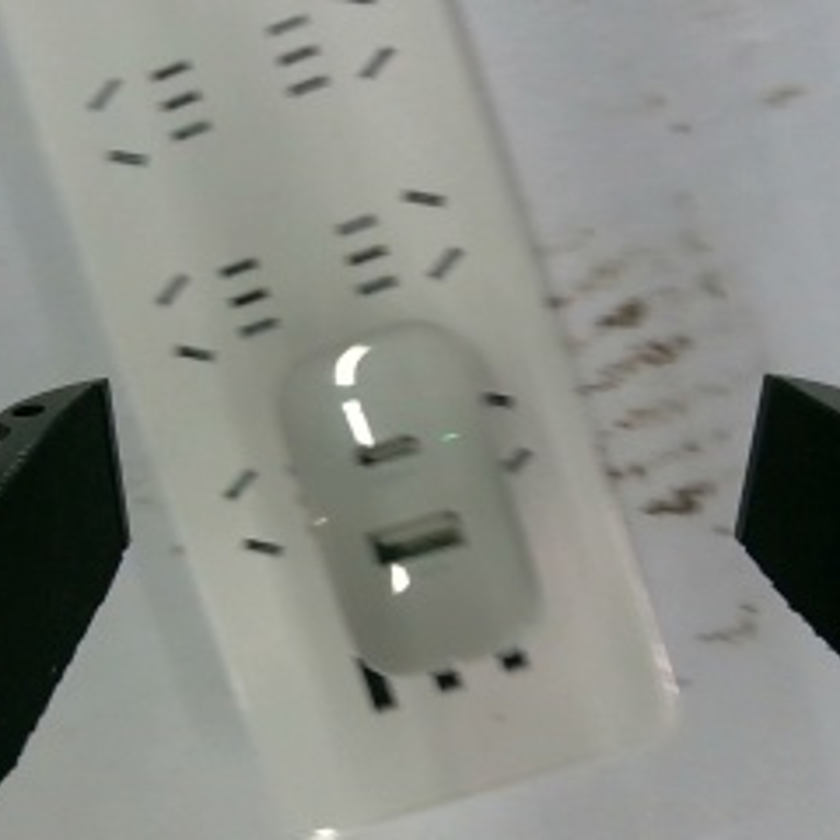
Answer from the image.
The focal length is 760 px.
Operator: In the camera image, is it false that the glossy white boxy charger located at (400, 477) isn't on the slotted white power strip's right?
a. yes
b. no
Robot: a
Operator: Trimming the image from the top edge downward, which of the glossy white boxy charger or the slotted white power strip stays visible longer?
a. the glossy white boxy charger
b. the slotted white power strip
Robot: a
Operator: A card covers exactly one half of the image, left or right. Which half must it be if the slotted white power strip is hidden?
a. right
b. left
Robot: b
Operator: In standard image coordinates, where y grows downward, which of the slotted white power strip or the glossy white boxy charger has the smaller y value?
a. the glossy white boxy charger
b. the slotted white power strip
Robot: b
